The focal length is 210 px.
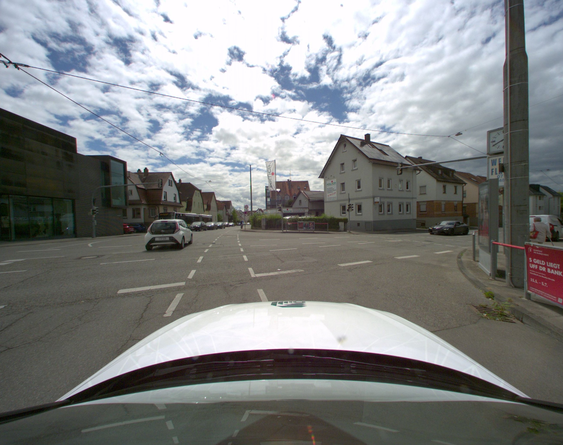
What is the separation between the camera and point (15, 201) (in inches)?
972

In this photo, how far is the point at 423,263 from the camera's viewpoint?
766 centimetres

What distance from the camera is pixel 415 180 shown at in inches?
1157

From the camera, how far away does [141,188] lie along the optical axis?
117 ft

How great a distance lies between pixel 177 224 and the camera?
32.4ft

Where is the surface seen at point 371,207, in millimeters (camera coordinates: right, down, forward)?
(10513, -1625, 25707)

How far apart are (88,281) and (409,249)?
12440mm

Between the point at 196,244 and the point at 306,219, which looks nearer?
the point at 196,244

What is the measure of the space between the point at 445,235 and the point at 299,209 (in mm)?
21163

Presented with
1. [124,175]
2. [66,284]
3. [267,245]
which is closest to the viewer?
[66,284]

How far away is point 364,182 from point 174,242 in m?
23.3

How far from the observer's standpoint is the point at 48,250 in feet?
33.6

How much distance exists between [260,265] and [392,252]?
6.47 meters

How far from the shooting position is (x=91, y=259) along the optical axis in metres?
7.45

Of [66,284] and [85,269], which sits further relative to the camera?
[85,269]

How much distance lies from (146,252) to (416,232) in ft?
81.6

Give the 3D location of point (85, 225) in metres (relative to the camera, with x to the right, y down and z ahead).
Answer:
(-21.47, 0.48, 22.66)

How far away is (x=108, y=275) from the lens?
5.42 metres

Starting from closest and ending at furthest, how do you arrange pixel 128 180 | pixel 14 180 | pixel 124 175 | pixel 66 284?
pixel 66 284 → pixel 14 180 → pixel 124 175 → pixel 128 180

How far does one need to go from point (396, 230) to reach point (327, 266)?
22.0 m

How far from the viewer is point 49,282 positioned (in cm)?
480

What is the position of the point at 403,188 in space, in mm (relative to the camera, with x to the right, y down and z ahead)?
(15880, -4375, 28444)

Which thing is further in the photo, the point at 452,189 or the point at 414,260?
the point at 452,189
